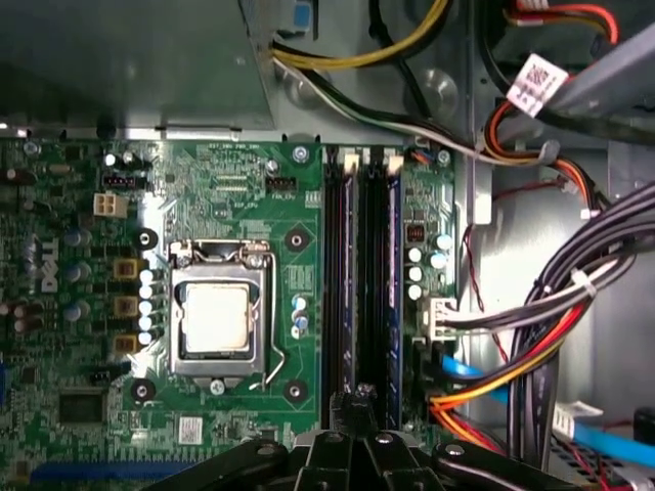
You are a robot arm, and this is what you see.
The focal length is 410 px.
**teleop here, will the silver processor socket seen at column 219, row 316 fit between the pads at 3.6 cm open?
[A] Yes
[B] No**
[B] No

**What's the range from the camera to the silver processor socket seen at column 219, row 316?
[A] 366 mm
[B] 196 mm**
[B] 196 mm

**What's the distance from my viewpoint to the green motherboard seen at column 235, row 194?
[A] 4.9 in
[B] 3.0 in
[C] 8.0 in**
[C] 8.0 in

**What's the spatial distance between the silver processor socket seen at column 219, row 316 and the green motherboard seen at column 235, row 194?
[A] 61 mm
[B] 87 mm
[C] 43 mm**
[A] 61 mm

